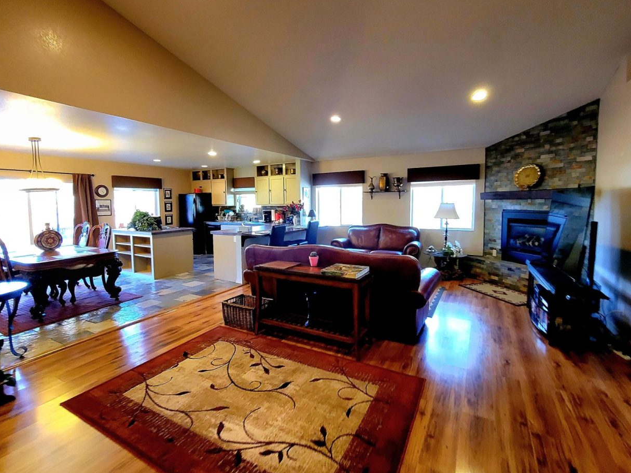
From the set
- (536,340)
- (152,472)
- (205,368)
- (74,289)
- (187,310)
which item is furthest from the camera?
(74,289)

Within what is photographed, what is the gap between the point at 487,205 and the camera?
5443mm

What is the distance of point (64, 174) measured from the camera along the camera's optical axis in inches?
221

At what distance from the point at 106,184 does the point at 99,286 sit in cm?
264

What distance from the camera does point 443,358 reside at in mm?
2645

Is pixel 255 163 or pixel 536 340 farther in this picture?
pixel 255 163

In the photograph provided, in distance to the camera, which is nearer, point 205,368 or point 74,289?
point 205,368

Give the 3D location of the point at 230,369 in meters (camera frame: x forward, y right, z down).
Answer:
(2.41, -0.69, 1.07)

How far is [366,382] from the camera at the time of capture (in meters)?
2.26

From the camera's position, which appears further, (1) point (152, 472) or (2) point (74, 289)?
(2) point (74, 289)

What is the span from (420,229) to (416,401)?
4.51 meters

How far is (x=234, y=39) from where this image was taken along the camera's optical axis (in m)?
3.12

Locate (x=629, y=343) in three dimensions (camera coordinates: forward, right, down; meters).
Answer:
(2.73, 2.78, 0.94)

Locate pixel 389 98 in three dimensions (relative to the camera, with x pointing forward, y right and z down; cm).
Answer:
(406, 103, -196)

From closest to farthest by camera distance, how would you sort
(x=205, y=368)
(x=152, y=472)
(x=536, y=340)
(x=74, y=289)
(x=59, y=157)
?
(x=152, y=472), (x=205, y=368), (x=536, y=340), (x=74, y=289), (x=59, y=157)

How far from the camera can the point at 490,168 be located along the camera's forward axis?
5342 millimetres

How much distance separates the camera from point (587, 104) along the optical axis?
3.89 metres

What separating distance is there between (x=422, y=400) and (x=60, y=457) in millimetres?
2153

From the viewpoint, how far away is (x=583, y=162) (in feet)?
13.2

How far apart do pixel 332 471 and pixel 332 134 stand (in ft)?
16.4

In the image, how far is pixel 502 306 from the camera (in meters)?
3.93

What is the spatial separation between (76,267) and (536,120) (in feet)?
22.2

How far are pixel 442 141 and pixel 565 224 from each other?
273cm
